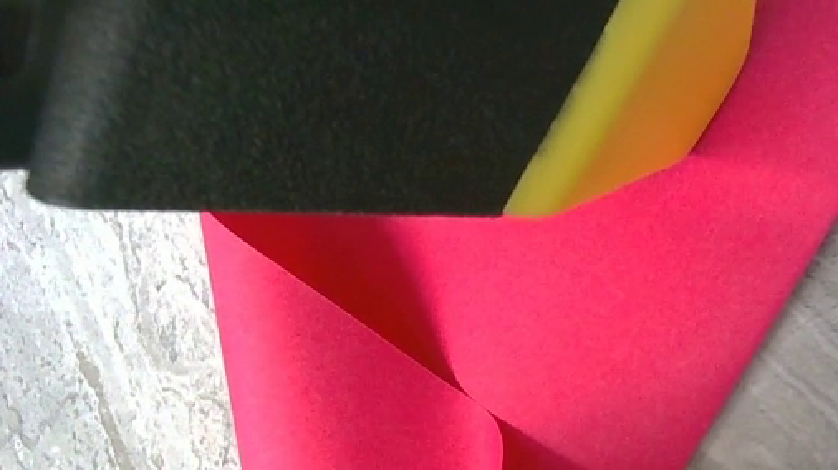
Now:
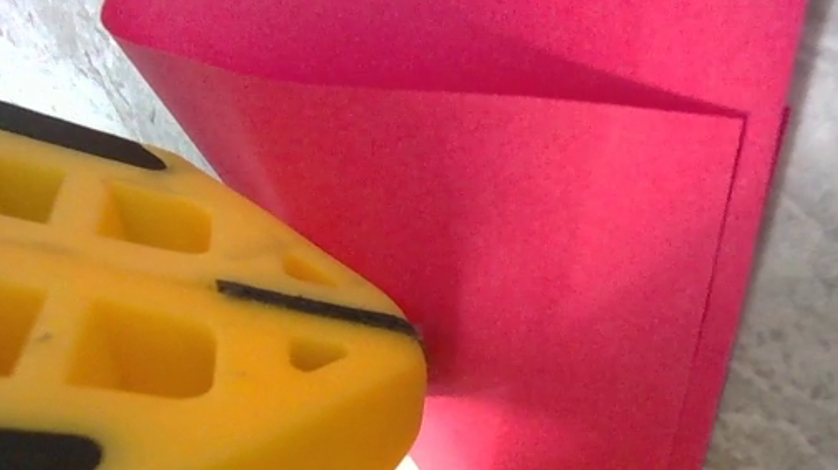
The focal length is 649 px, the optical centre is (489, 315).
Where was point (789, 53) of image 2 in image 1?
out of view
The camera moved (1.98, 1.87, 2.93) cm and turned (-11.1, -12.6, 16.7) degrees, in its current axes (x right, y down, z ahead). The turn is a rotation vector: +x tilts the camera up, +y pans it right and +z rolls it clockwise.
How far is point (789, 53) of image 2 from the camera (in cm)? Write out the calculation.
Same point in image 1: out of view, so can't triangulate
Estimated depth: about 5.1 cm
